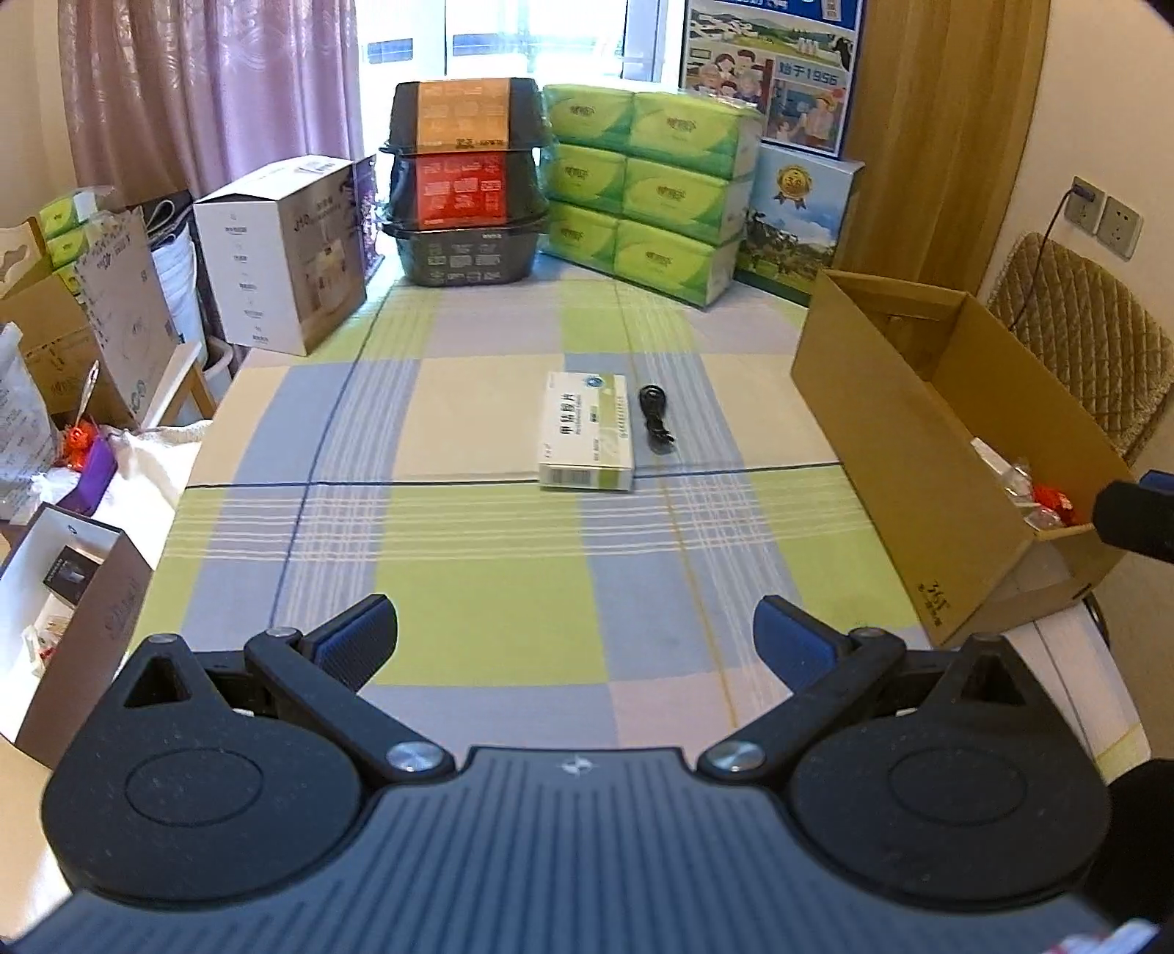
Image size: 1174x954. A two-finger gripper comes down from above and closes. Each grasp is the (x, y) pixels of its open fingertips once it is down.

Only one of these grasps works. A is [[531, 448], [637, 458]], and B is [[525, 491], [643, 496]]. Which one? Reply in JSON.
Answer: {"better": "A", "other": "slips"}

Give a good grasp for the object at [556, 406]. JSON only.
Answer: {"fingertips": [[532, 430], [638, 436]]}

